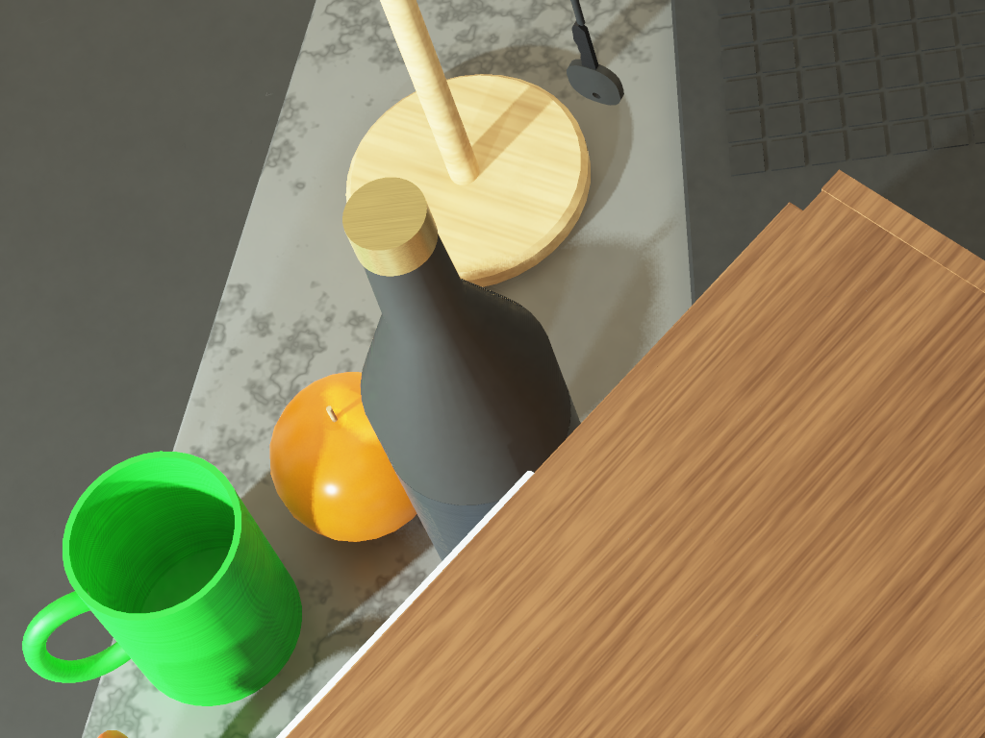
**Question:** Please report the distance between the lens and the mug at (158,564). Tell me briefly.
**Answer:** 45.9 inches.

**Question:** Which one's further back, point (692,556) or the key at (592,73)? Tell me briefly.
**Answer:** The key at (592,73).

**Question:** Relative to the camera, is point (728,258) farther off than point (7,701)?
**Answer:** no

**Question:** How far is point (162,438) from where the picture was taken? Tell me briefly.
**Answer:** Estimated at 79.6 inches.

